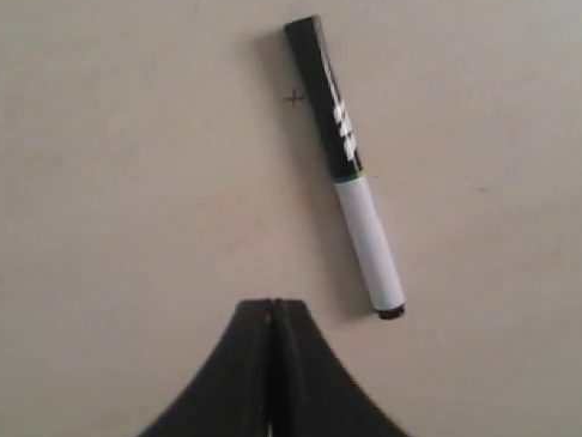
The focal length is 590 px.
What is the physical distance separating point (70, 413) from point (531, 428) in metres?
0.24

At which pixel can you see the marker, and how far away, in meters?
[345,164], 0.278 meters

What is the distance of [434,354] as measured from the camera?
1.034 ft

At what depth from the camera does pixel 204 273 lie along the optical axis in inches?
11.13

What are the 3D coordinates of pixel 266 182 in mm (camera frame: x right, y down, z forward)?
(-12, -17, 284)

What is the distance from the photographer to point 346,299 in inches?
11.84

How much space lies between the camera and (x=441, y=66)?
0.30 m

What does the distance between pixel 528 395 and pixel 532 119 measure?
14.8cm

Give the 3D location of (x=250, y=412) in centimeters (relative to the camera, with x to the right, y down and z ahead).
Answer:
(-0.5, 2.5, 7.8)

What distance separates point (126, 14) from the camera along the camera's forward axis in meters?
0.26

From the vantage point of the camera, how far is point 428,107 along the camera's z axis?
298 mm

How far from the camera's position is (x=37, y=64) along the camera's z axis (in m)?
0.26

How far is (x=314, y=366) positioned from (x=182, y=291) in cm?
19.9

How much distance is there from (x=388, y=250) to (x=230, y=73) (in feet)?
0.38

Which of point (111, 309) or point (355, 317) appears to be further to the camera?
point (355, 317)

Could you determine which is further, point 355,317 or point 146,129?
point 355,317

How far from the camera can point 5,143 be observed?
256mm
